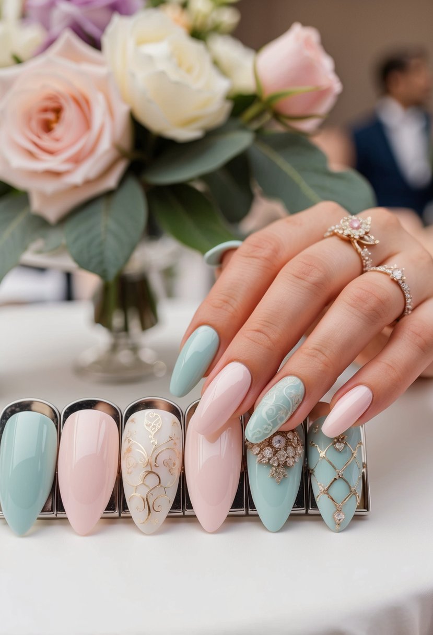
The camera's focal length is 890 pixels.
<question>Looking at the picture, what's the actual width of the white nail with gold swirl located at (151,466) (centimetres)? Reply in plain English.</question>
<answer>Measured across, the white nail with gold swirl located at (151,466) comes to 1.7 cm.</answer>
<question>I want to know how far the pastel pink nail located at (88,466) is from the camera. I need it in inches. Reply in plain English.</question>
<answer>From the viewpoint of this photo, the pastel pink nail located at (88,466) is 9.9 in away.</answer>
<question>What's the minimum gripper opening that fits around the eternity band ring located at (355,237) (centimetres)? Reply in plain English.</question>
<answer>The physical width of the eternity band ring located at (355,237) comes out to 1.8 cm.</answer>
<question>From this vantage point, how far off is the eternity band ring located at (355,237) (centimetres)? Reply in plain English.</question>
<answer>The estimated depth of the eternity band ring located at (355,237) from the camera is 28.8 cm.</answer>
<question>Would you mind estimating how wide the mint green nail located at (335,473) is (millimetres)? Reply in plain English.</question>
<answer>To fit around the mint green nail located at (335,473), the fingers should spread 14 mm.</answer>
